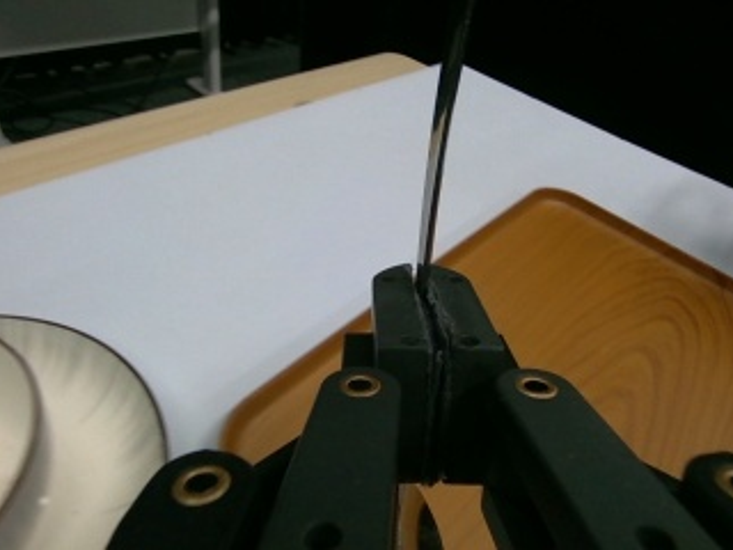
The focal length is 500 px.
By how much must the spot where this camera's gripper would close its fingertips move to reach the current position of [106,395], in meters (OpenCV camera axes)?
(-0.130, 0.047, 0.114)

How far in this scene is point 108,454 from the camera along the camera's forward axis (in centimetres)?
21.5

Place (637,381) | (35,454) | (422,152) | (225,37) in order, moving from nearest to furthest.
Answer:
(35,454) < (637,381) < (422,152) < (225,37)

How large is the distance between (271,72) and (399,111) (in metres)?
1.764

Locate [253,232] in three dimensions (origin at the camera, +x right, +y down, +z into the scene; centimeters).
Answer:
(-8.1, -3.0, 35.8)

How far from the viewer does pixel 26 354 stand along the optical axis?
0.770 ft

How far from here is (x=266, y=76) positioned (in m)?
2.075

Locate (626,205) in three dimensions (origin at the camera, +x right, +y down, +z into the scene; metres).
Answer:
(0.252, -0.068, 0.476)

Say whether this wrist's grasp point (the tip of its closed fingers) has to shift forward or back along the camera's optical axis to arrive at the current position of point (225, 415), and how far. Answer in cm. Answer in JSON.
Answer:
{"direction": "forward", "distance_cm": 13.9}

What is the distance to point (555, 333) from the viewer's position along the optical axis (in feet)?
1.073

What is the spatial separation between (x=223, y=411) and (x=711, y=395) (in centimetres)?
29.6

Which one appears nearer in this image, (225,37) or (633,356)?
(633,356)

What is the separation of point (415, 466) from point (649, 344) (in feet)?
1.021

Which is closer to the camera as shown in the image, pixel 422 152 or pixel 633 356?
pixel 633 356

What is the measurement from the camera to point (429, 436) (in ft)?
0.270

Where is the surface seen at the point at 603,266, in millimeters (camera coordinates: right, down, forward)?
(188, -6, 390)

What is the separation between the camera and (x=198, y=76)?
1.948 m

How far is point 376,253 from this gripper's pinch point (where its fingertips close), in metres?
0.252

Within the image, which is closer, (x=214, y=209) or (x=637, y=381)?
(x=637, y=381)

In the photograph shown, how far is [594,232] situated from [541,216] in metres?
0.047

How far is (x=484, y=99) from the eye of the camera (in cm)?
60.3

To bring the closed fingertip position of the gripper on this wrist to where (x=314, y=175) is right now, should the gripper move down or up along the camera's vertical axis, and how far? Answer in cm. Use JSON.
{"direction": "up", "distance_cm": 9.2}

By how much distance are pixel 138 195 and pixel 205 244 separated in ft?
0.232

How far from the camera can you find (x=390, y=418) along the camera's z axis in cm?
6.6

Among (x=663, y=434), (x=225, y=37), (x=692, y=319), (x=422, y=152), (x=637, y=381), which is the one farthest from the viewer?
(x=225, y=37)

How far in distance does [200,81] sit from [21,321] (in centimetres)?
190.7

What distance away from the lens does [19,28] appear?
141.3cm
